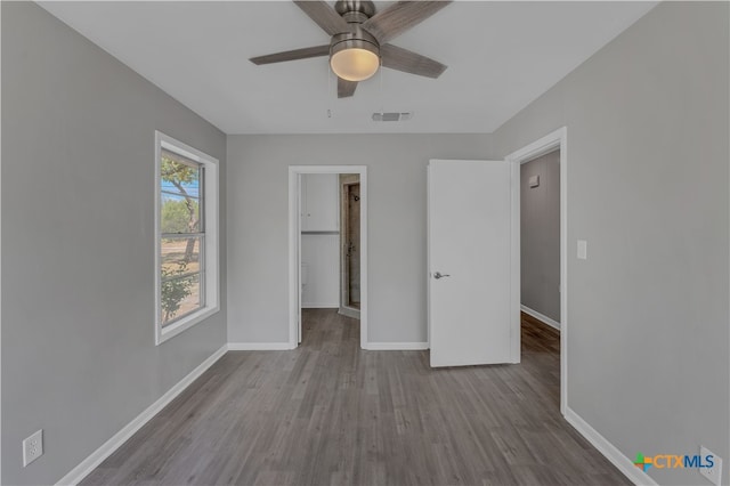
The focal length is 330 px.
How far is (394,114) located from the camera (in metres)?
3.10

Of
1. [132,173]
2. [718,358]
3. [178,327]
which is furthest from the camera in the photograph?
[178,327]

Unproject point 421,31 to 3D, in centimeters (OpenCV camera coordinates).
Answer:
(32, -118, 183)

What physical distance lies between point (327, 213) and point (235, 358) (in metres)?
3.03

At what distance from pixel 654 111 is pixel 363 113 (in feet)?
7.01

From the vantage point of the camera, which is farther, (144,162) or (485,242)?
(485,242)

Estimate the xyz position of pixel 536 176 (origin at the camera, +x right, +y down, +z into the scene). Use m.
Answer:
(2.60, -1.01, 4.96)

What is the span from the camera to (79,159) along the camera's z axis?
1834 millimetres

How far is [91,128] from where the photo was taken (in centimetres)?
192

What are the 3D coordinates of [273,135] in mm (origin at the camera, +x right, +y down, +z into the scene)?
(-1054, -1237, 3758)

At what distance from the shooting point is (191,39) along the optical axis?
1896mm

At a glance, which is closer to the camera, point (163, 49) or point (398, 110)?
point (163, 49)

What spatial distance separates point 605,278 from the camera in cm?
202

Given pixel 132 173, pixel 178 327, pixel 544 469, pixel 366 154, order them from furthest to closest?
pixel 366 154
pixel 178 327
pixel 132 173
pixel 544 469

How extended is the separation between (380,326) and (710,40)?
10.7 ft

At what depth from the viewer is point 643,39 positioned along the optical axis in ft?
5.59

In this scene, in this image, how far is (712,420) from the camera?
1.40 m

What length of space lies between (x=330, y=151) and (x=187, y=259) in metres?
1.89

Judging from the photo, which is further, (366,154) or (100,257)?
(366,154)

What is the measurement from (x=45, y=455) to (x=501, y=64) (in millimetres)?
3433

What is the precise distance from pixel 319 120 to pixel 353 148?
58 cm

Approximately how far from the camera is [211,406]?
2.58 metres

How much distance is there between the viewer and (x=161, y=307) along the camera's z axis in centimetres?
261
